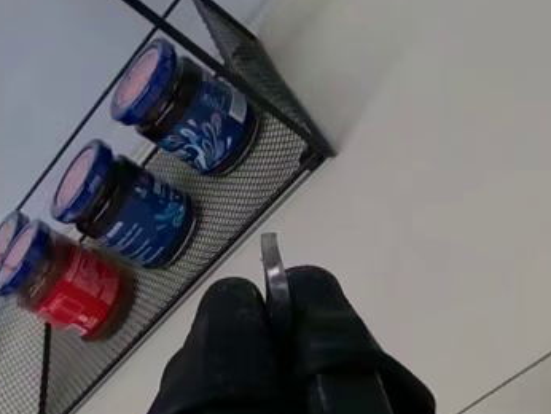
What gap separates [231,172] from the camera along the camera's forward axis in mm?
417

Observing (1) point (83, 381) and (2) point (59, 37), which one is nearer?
(1) point (83, 381)

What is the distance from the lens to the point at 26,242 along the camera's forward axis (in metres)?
0.401

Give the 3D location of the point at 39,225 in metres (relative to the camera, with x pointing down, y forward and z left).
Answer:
(0.012, 0.401, 0.156)

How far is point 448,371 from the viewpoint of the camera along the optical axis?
0.748ft

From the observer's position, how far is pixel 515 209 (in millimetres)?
246

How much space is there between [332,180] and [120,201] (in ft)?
0.429

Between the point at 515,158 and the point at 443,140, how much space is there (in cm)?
4.0

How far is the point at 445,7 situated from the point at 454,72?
54 millimetres

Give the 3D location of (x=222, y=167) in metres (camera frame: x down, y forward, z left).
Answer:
(-0.025, 0.408, 0.035)

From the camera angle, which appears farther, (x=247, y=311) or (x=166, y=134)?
(x=166, y=134)

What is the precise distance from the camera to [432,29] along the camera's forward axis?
0.345 metres

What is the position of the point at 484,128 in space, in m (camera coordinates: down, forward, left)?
(-0.033, 0.279, -0.087)

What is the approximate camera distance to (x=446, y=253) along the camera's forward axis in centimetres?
25.7

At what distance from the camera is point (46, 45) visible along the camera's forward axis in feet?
1.701

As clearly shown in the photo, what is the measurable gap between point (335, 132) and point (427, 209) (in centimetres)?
9.6

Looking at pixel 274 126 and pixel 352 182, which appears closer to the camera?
pixel 352 182

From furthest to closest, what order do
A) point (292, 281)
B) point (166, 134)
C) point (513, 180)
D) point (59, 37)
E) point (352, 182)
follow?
point (59, 37) > point (166, 134) > point (352, 182) > point (513, 180) > point (292, 281)

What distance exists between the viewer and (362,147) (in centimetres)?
33.3

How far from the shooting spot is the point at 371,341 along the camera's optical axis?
0.249 feet

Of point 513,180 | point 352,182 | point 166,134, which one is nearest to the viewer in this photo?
point 513,180

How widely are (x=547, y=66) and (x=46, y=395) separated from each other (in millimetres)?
390

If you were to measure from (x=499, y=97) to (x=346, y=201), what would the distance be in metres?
0.083
